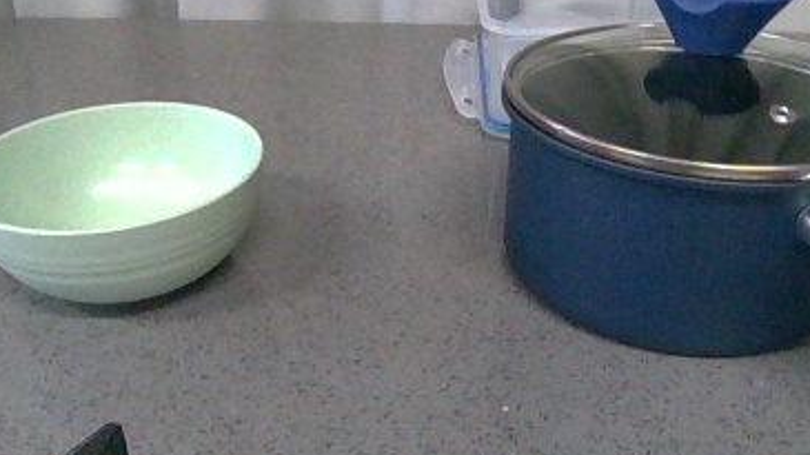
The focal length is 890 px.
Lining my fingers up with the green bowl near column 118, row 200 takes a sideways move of 155 mm left.
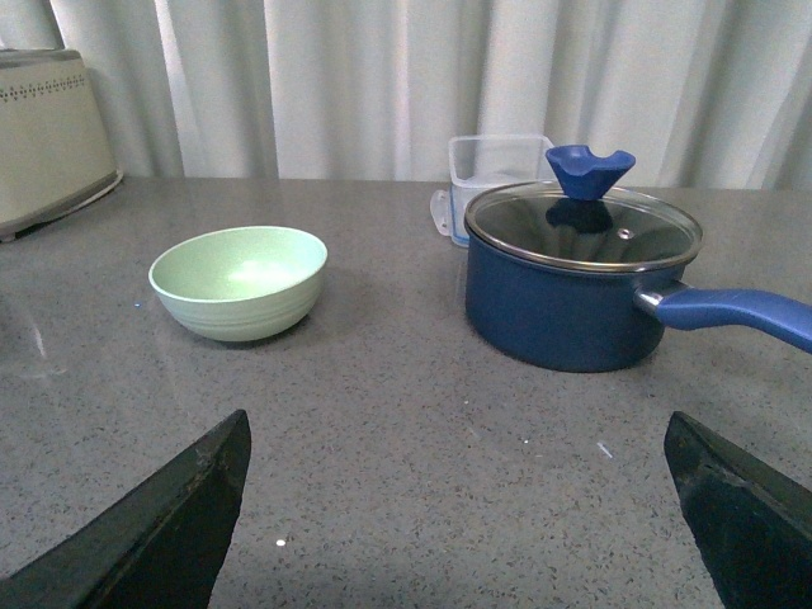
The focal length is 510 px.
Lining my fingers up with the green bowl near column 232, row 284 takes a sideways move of 163 mm left.
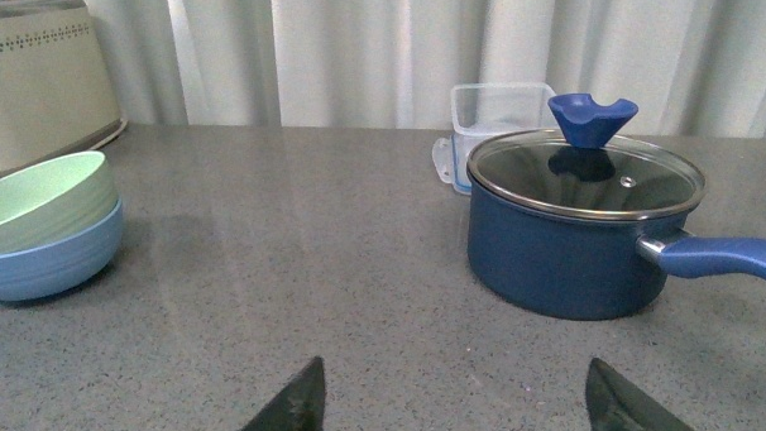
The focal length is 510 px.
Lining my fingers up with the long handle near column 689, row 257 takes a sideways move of 157 mm right.
